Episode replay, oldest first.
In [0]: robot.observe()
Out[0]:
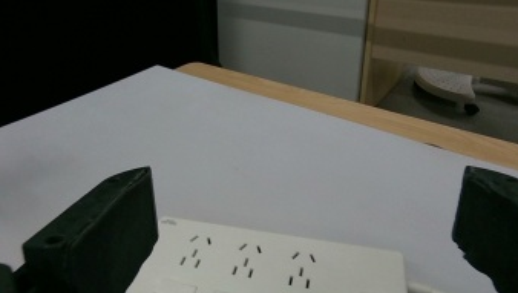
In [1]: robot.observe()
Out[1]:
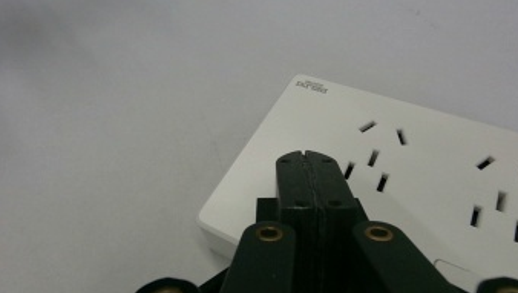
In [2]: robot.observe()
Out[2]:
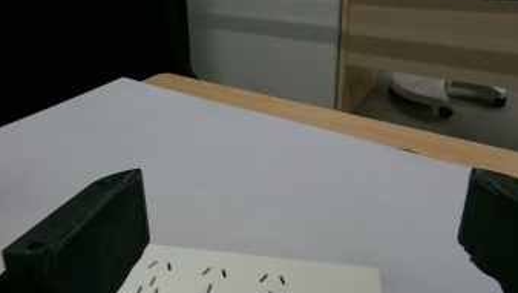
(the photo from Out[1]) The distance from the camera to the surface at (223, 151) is 6.6 in.
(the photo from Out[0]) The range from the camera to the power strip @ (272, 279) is 9.6 in.
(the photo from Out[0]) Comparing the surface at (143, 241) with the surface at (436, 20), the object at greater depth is the surface at (436, 20).
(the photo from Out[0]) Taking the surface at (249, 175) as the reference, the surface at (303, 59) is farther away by 51.2 in.
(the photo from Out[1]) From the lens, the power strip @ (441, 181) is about 4.5 in away.
